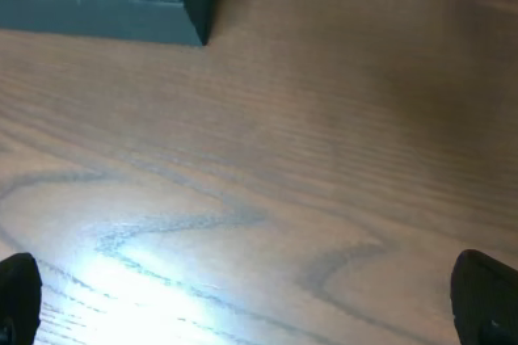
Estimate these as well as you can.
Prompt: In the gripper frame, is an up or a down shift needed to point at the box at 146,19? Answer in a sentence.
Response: In the gripper's frame, the vertical direction toward the box at 146,19 is up.

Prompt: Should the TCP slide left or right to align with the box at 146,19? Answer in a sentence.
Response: Relative to the gripper, the box at 146,19 is on the left.

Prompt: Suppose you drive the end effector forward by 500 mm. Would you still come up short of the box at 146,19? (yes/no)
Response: No.

